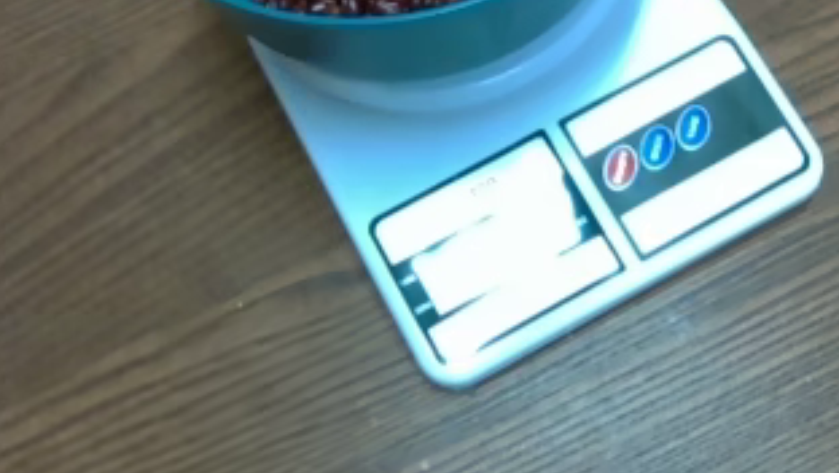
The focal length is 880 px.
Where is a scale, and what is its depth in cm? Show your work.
Pixel: (541, 176)
Edges: (346, 223), (733, 17)
Size in pixels = sqrt((733 - 346)**2 + (223 - 17)**2) = 438 px
Real size ~ 15.1 cm
Depth = focal length * real size / size in pixels = 880 * 15.1 / 438 = 30.3 cm
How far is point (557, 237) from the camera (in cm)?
28.9
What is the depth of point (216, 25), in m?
0.345
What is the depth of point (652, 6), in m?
0.307
